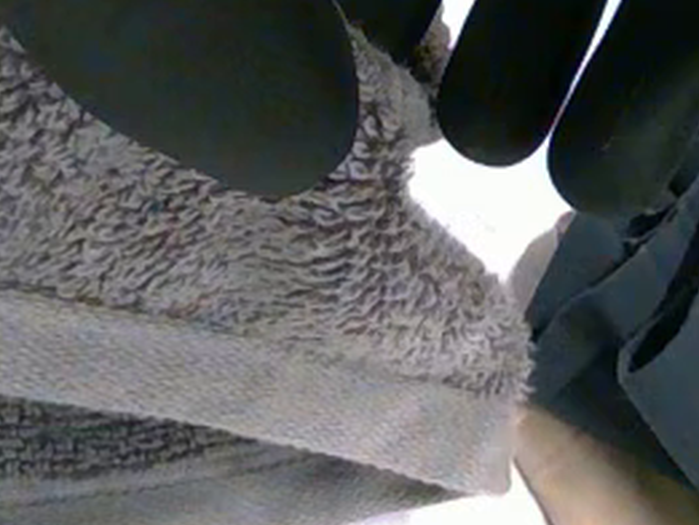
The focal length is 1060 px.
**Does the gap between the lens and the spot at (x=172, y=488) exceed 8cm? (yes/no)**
Yes

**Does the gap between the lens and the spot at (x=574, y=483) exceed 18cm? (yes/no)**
Yes

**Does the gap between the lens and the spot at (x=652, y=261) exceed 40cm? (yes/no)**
No

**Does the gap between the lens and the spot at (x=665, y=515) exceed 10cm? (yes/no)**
Yes

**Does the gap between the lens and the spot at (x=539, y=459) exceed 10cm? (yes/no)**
Yes

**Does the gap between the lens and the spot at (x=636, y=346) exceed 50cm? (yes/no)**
No

